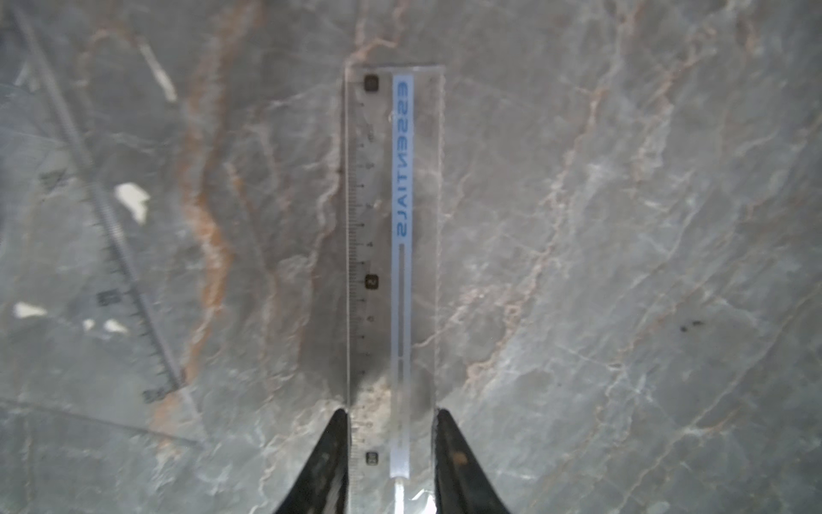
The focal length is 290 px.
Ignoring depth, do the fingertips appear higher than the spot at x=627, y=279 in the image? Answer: No.
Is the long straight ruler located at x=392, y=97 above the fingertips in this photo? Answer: Yes.
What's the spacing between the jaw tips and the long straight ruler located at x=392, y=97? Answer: 9.5 centimeters.
